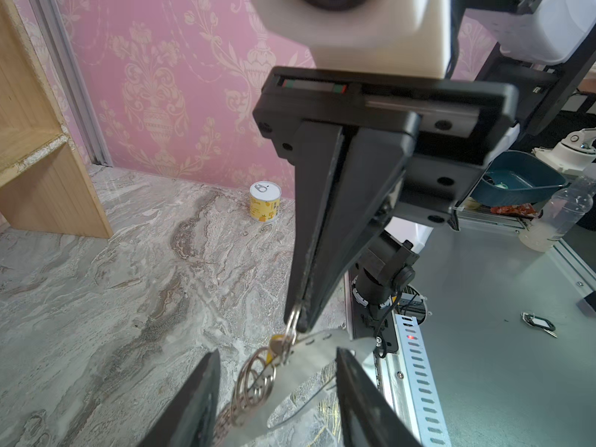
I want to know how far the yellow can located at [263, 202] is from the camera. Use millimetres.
570 millimetres

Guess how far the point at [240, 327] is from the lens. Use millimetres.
412 millimetres

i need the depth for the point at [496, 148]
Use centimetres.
10.3 centimetres

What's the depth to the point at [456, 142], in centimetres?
10.9 centimetres

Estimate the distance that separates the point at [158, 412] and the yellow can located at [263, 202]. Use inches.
15.3 inches

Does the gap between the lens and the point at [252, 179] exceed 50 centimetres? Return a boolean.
true

